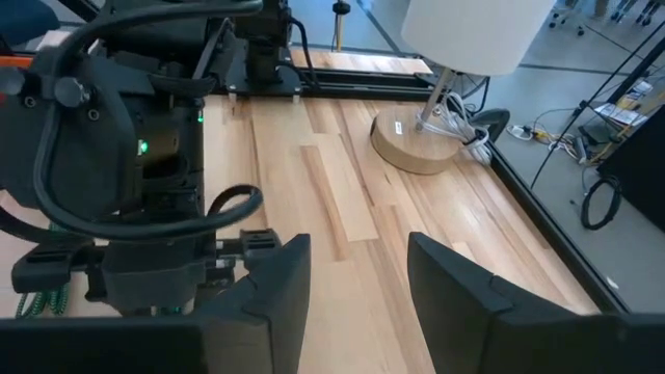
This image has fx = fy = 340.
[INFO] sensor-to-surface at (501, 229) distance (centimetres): 47
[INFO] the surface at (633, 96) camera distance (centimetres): 256
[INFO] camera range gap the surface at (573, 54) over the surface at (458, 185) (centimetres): 324
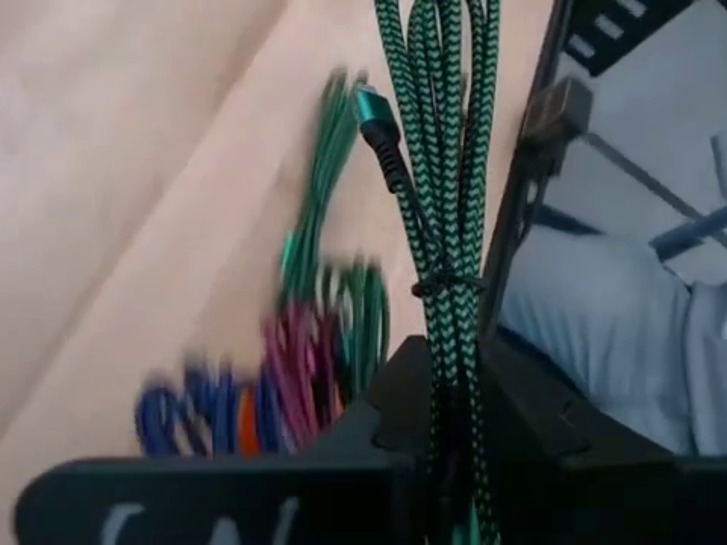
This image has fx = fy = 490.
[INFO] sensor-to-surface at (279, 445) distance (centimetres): 26
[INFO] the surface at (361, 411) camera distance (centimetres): 7
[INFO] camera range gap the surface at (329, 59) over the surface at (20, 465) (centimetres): 13
